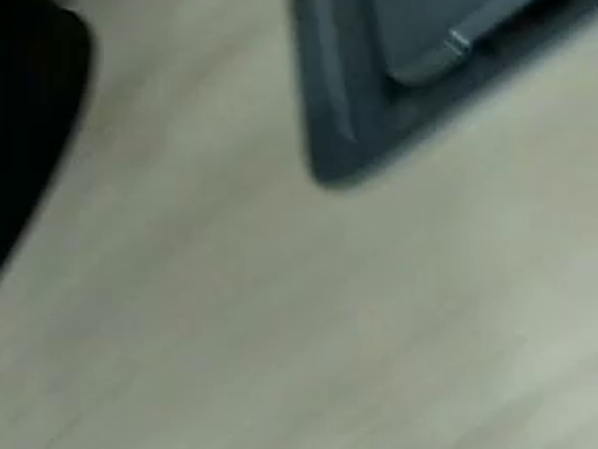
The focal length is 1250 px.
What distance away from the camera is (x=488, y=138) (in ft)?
0.682

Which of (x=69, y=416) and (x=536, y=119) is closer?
(x=536, y=119)

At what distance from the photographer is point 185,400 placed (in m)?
0.229

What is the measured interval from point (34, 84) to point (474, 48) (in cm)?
16.8

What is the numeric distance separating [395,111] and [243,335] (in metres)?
0.050

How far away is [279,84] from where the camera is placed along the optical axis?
0.273 m

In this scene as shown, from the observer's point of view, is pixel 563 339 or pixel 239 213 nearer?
pixel 563 339

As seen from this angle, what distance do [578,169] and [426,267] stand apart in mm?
30

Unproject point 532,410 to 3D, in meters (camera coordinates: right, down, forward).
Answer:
(0.032, 0.025, 0.166)

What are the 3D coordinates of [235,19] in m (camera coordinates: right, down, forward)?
(-0.017, -0.053, 0.313)

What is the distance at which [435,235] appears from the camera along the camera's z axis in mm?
203

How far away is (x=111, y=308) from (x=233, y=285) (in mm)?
44

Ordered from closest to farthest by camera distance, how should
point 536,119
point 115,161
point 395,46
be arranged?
point 536,119 → point 395,46 → point 115,161

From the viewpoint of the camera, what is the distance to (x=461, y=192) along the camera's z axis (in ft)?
0.671

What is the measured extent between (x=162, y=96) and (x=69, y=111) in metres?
0.048

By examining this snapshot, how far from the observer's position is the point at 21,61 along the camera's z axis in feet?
1.160

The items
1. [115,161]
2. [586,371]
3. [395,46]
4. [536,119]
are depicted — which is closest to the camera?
[586,371]

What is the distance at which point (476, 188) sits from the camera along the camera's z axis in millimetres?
203

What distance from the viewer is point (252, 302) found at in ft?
0.757

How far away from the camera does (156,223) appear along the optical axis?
278 mm

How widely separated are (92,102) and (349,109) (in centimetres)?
13.2

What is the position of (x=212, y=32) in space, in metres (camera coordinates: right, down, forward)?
(-0.023, -0.050, 0.318)

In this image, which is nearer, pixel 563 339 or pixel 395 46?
pixel 563 339
